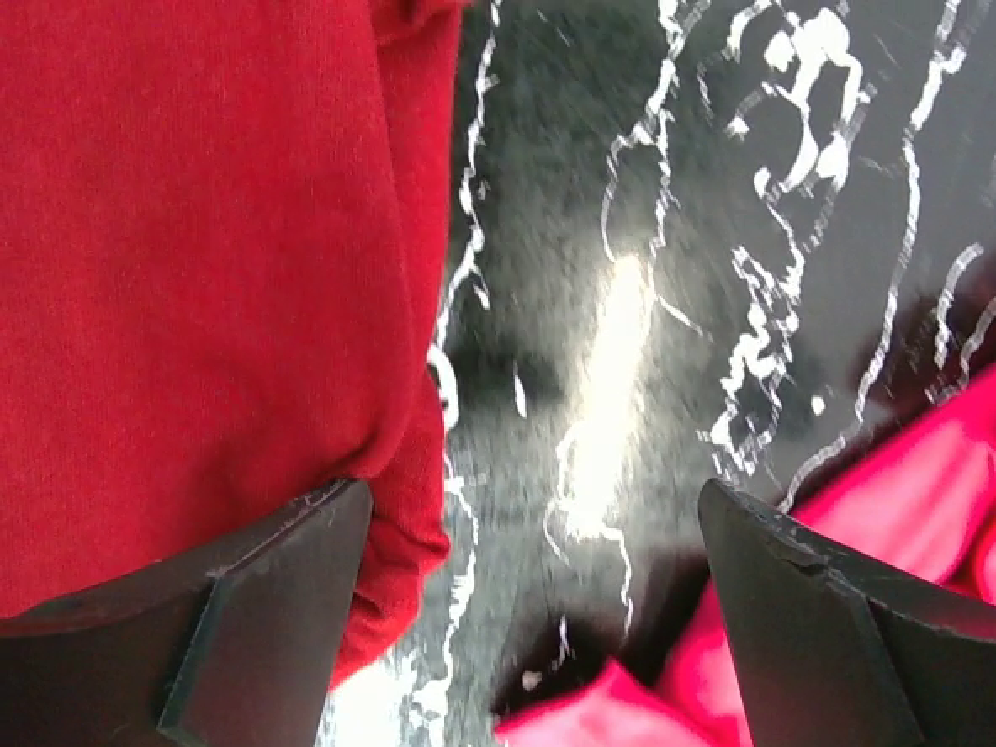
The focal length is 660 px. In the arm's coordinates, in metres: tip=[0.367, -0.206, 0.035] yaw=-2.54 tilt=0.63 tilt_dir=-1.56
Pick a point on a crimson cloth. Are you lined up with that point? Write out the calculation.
Crimson cloth: pixel (226, 167)
Going straight down, the gripper lands at: (495, 451)
Gap right in the image ≈ -0.055 m
Gap up in the image ≈ 0.069 m
Image right, in the arm's axes = (cos(yaw), sin(yaw)) = (cos(-2.54), sin(-2.54)) = (-0.824, -0.566)
Image up, in the arm's axes = (-sin(yaw), cos(yaw)) = (0.566, -0.824)
Move = gap right × image right + gap up × image up = -0.055 × (-0.824, -0.566) + 0.069 × (0.566, -0.824) = (0.084, -0.026) m
New position = tip + move = (0.367, -0.206) + (0.084, -0.026) = (0.451, -0.232) m
Length of the move = √(0.084² + (-0.026)²) = 0.088 m
Lined up (within 0.02 m)? 0.088 ≥ 0.02, so no
